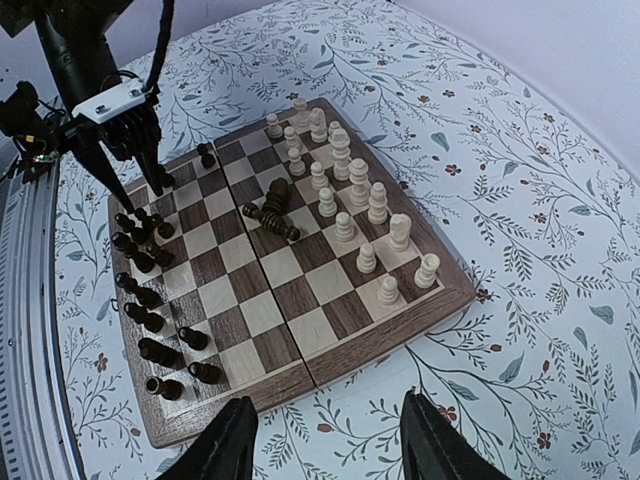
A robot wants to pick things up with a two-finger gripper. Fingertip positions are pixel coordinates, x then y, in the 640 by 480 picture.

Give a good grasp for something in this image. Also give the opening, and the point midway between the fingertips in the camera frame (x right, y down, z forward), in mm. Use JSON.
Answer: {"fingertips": [[143, 397], [195, 380]], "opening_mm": 50, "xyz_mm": [-117, 116, 225]}

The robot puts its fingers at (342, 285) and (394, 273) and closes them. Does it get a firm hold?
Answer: No

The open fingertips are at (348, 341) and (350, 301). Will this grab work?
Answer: No

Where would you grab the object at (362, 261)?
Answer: [[352, 268], [379, 255]]

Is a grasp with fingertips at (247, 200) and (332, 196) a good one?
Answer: No

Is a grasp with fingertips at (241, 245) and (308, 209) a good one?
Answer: Yes

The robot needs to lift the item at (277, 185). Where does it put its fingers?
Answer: [[235, 225], [297, 208]]

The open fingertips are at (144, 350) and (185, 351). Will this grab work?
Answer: Yes

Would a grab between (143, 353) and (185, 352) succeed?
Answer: Yes

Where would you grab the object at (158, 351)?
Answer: [[160, 374], [164, 336]]

